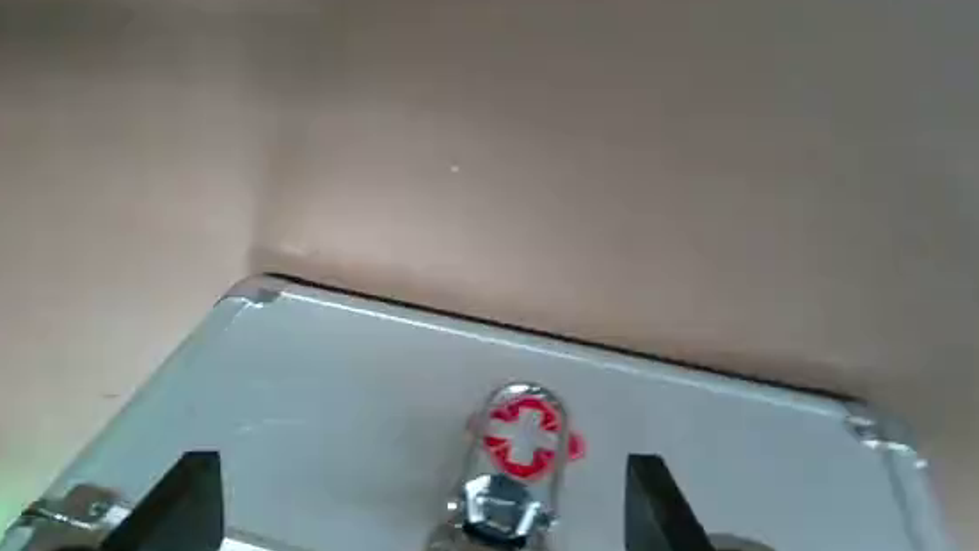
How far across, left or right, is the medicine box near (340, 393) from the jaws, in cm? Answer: left by 3.3 cm
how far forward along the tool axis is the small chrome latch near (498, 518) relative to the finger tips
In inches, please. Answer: 0.6 in
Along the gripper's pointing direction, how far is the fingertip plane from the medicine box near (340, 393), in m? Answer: 0.063 m
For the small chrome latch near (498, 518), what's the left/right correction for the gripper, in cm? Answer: right by 1.6 cm
